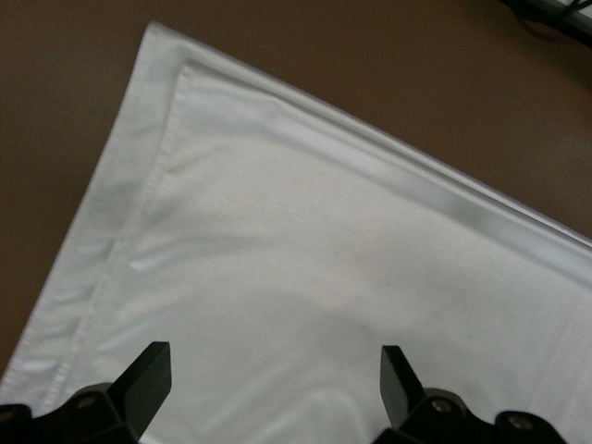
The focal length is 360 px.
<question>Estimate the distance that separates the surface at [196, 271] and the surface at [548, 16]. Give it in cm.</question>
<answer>39.5 centimeters.</answer>
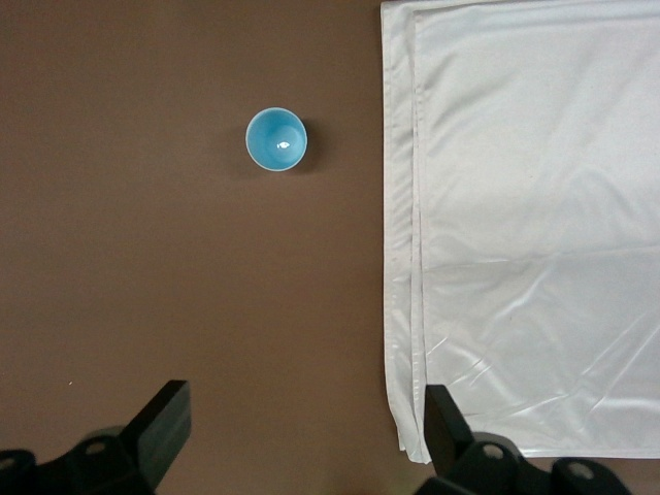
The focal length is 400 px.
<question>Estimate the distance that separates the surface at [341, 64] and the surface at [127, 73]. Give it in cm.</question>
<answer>30.2 centimeters.</answer>
